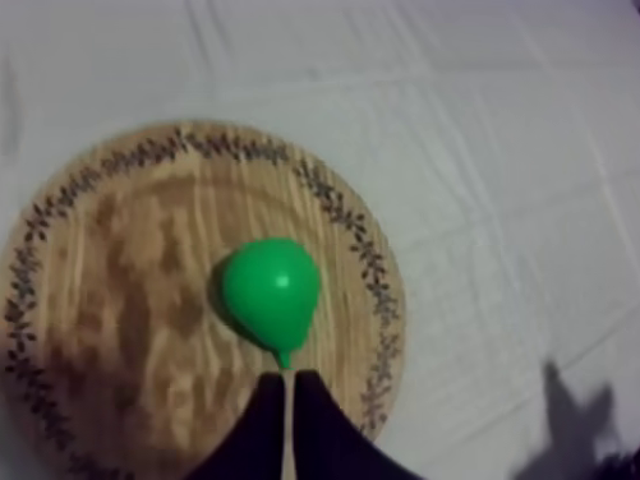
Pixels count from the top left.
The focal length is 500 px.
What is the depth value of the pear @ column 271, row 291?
32.4 cm
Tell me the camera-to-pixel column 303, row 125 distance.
43.6 cm
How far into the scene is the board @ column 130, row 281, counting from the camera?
34.6 cm
